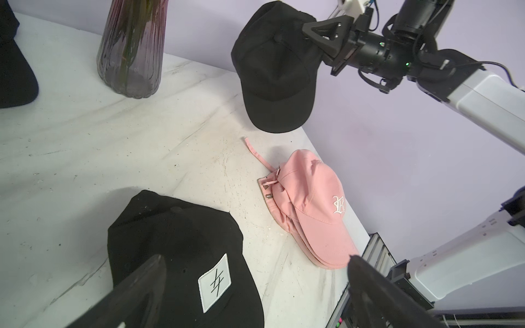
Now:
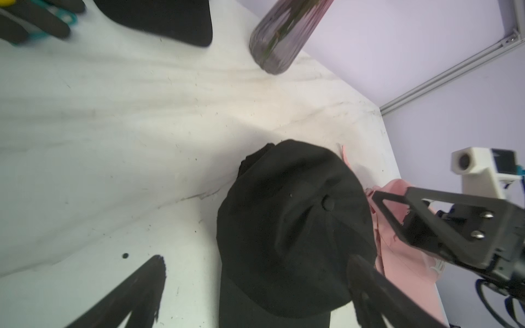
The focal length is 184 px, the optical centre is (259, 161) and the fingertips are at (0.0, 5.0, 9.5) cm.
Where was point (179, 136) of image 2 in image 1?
[22, 231]
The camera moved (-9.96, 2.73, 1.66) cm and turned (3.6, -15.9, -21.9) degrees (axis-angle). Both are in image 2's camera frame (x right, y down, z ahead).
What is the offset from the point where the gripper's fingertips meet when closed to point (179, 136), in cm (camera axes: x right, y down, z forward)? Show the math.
Same point in image 1: (22, 231)
Lens distortion: small
With the camera's turn undone = (22, 231) rotated by (-3.6, 15.9, 21.9) degrees = (114, 161)
Shift in x = 114 − 179 = -65 px
Pixels from centre = 114 − 259 = -145 px
Depth = (focal length × move right − pixels from centre × move ahead) / shift = (184 × (-9.96) − (-145) × 1.66) / (-65) = (-1832.64 − (-240.7)) / (-65) = -1591.94 / (-65) = 24.5 cm
Right of the camera ≈ -10.5 cm
Down from the camera ≈ -3.1 cm
Offset = (right, down, depth) − fingertips = (-10.5, -3.1, 24.5) − (0.0, 5.0, 9.5) = (-10.5, -8.1, 15.0) cm
Would the fingertips close on that exact spot? no
